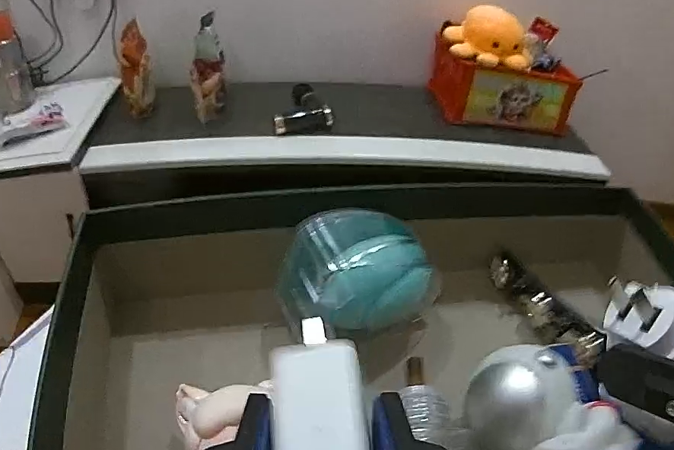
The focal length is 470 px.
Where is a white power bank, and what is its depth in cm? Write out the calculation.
Pixel: (322, 442)
Edge pixels: (272, 434), (367, 427)
Span in the image = √((367 − 272)² + (434 − 427)²) = 95 px
Actual span ≈ 2.0 cm
Depth = focal length × actual span / span in the image = 470 × 2.0 / 95 = 9.9 cm
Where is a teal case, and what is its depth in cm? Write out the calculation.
Pixel: (360, 274)
Edge pixels: (278, 273), (434, 273)
Span in the image = 434 − 278 = 156 px
Actual span ≈ 6.4 cm
Depth = focal length × actual span / span in the image = 470 × 6.4 / 156 = 19.3 cm
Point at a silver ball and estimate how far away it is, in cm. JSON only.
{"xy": [513, 396], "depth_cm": 14.2}
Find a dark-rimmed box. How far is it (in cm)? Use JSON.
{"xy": [64, 320], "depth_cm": 14.8}
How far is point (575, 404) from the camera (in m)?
0.13
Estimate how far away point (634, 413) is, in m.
0.13
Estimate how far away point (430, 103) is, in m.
1.07
